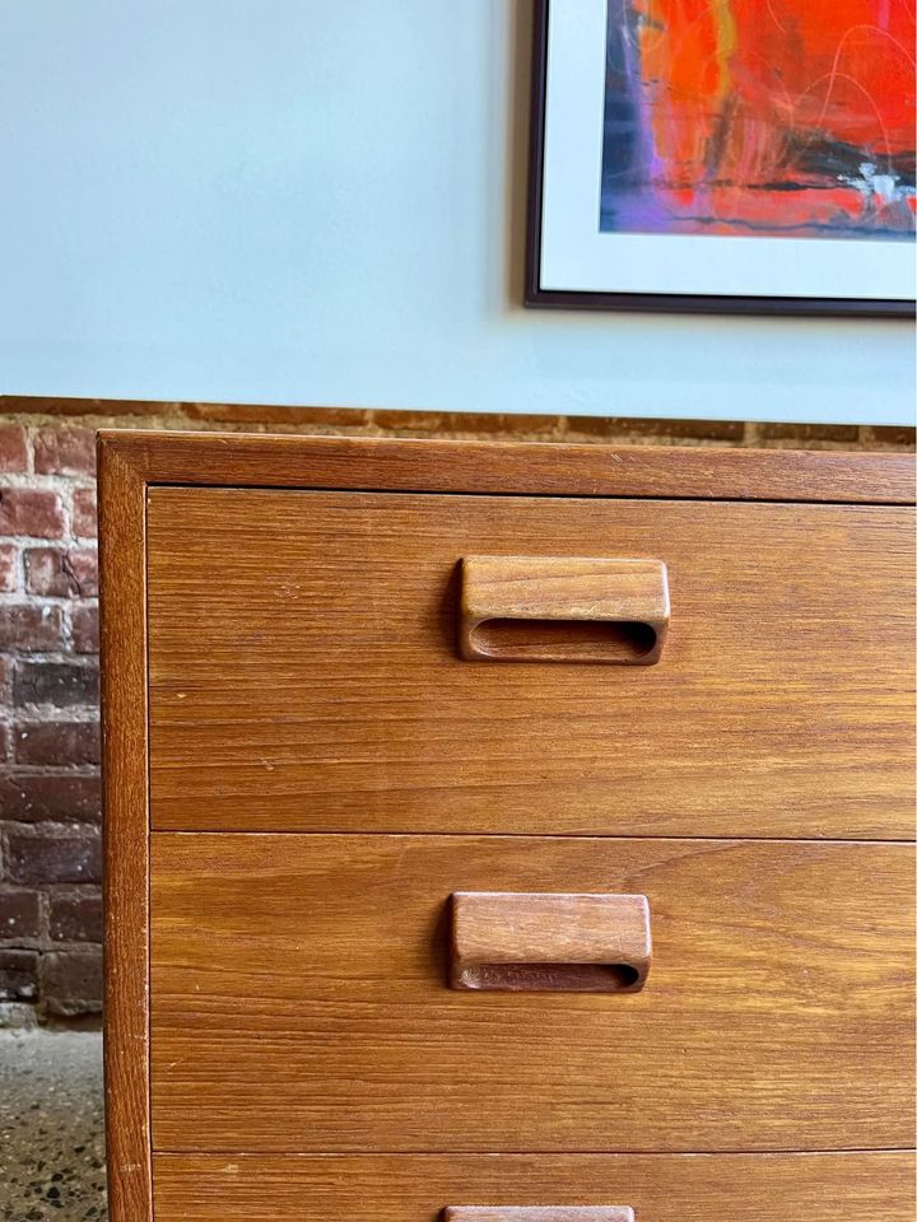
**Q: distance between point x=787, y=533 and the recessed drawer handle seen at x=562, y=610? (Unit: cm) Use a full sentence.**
Point x=787, y=533 and the recessed drawer handle seen at x=562, y=610 are 12.4 cm apart.

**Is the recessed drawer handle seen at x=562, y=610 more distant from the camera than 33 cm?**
yes

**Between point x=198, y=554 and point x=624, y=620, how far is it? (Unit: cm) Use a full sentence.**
The real-world distance between point x=624, y=620 and point x=198, y=554 is approximately 21.9 cm.

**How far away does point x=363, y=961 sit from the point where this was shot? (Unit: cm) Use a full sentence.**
The distance between the camera and point x=363, y=961 comes out to 59.5 cm.

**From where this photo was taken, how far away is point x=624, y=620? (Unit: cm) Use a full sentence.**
The camera is separated from point x=624, y=620 by 57.8 cm.

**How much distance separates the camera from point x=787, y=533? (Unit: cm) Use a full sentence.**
Seen from the camera, point x=787, y=533 lies at a depth of 58.6 cm.

